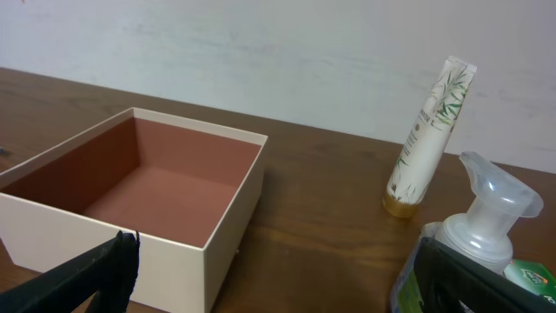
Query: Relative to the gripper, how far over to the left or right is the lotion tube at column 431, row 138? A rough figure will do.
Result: right: 18cm
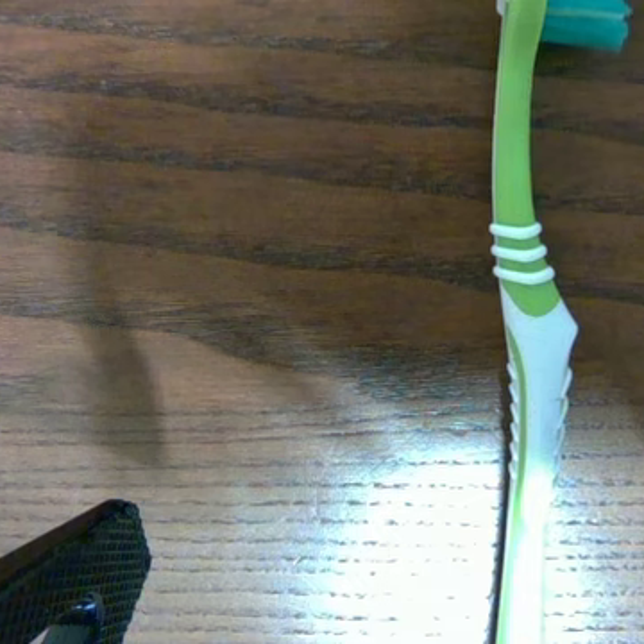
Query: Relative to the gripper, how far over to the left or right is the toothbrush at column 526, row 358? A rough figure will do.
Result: right: 2cm
